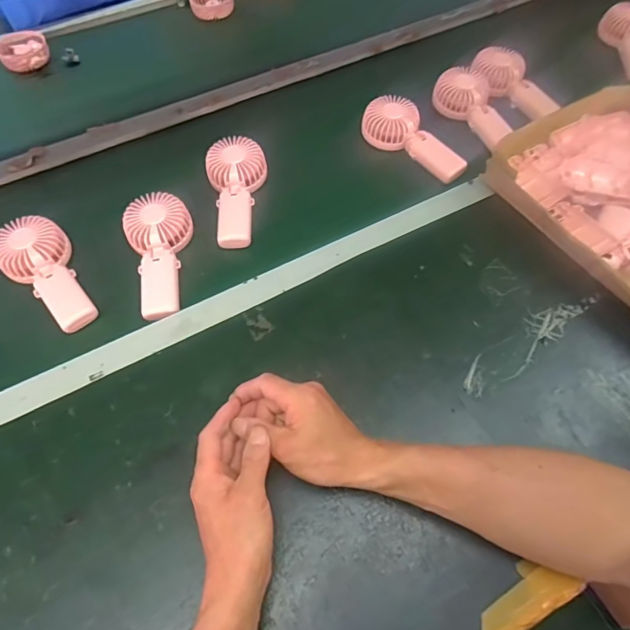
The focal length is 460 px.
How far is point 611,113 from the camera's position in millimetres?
681

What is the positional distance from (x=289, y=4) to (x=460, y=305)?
0.816m

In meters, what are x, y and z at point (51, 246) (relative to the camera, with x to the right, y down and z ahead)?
(-0.344, -0.090, 0.591)

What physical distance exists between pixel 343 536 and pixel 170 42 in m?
0.947

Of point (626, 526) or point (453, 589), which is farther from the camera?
point (453, 589)

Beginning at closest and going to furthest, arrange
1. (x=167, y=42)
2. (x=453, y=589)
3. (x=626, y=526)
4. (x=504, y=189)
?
(x=626, y=526), (x=453, y=589), (x=504, y=189), (x=167, y=42)

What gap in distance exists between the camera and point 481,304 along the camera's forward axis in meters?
0.555

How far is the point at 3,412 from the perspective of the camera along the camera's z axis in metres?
0.491

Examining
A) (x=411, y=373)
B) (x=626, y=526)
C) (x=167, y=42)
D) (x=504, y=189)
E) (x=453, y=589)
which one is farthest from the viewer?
(x=167, y=42)

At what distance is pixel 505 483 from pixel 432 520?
0.275ft

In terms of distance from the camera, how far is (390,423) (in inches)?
18.87

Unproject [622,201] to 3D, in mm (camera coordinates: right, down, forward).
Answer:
(398, -148, 597)

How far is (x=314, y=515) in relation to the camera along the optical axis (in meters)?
0.437

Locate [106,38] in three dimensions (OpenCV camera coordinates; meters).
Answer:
(-0.406, -0.539, 0.868)

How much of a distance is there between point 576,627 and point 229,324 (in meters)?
1.010

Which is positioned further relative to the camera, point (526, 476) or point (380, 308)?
point (380, 308)

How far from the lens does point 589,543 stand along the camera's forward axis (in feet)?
1.219

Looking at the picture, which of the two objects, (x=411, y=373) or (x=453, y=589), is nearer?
(x=453, y=589)

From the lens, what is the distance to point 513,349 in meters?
0.523

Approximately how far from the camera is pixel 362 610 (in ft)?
1.313

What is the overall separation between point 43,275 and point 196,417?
282mm

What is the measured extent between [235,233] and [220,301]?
110 millimetres

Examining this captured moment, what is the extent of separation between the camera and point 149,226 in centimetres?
59.4
